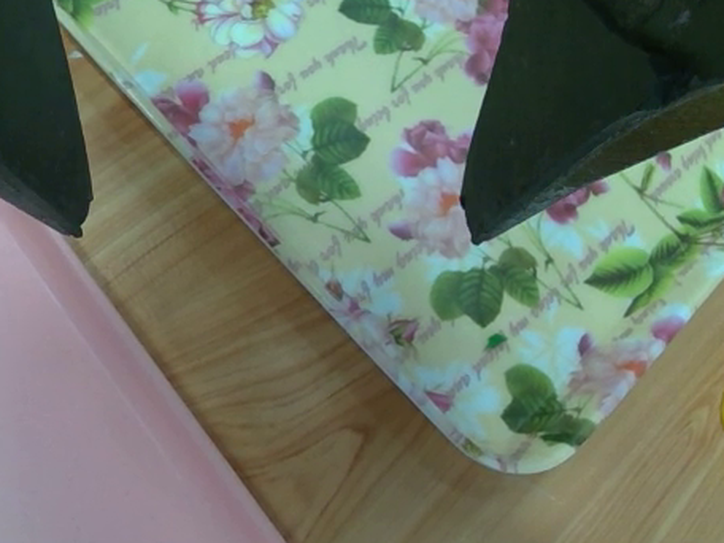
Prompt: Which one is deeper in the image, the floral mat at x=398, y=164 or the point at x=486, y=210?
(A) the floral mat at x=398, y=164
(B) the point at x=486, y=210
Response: A

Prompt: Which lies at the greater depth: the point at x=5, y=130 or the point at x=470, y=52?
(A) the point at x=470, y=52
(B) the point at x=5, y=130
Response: A

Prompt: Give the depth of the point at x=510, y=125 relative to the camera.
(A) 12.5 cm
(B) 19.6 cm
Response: A

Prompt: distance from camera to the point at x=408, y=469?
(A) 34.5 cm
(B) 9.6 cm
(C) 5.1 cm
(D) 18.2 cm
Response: D

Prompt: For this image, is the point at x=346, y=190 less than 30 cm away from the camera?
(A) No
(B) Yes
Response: B

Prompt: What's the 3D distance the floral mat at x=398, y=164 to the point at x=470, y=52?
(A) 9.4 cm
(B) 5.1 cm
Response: B

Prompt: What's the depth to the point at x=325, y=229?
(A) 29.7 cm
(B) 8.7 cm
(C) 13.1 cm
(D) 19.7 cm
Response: D

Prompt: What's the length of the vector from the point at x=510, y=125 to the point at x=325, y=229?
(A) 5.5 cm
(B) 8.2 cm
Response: B

